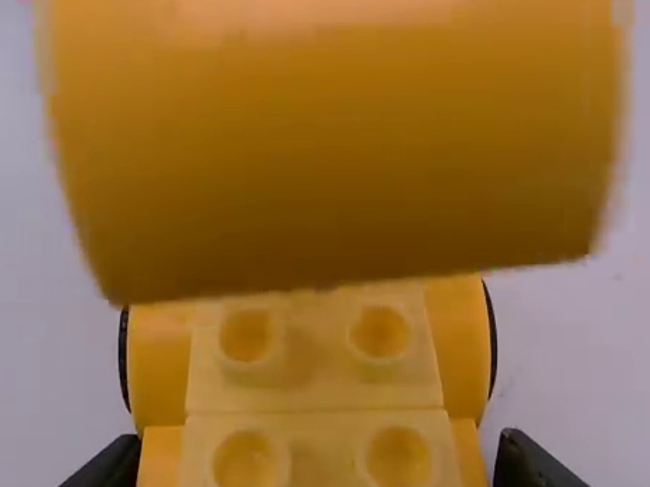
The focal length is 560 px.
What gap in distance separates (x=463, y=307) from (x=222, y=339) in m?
0.037

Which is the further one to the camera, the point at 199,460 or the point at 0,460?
the point at 0,460

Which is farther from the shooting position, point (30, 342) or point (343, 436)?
point (30, 342)

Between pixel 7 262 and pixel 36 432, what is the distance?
0.045m

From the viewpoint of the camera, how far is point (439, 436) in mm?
67

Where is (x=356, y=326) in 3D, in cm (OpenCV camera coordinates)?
(0.4, 1.1, 7.6)

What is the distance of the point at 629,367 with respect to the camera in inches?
4.77

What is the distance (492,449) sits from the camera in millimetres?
109

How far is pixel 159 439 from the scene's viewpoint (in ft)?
0.261

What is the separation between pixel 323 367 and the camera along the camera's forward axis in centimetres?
7.2

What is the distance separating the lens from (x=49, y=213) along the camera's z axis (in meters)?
0.141

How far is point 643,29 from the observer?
206 millimetres

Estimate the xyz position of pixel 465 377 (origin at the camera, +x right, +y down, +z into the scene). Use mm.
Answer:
(20, 20, 81)

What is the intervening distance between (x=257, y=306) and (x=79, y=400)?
2.32 inches

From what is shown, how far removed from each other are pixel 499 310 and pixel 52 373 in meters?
0.099

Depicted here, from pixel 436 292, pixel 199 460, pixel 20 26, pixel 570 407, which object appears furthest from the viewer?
pixel 20 26

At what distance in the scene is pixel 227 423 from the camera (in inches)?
2.66

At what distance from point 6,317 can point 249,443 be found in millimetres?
84

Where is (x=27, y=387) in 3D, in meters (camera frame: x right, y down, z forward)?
(-0.061, 0.030, 0.112)

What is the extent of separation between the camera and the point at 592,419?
4.48 inches

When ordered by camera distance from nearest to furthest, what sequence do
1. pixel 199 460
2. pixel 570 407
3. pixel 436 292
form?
pixel 199 460 < pixel 436 292 < pixel 570 407

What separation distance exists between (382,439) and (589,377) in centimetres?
7.2

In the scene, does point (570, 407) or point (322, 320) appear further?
point (570, 407)
